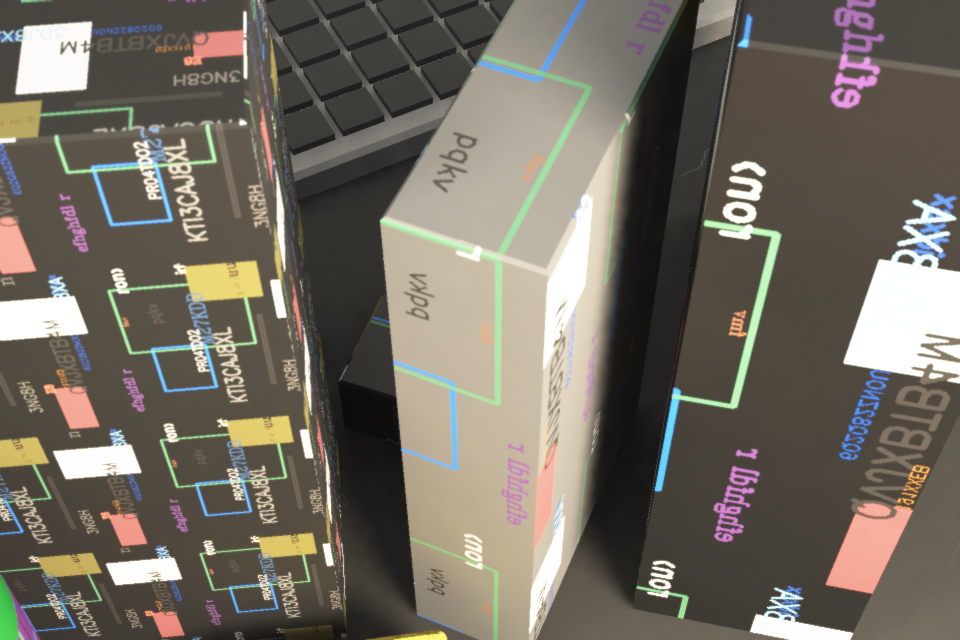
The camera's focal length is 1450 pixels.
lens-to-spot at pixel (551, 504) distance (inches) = 14
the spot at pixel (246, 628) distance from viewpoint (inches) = 16
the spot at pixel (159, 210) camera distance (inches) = 10
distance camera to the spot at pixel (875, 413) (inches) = 12
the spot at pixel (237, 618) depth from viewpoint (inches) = 16
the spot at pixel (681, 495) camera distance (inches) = 14
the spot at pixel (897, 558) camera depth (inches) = 17
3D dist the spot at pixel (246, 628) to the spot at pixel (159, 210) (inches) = 7
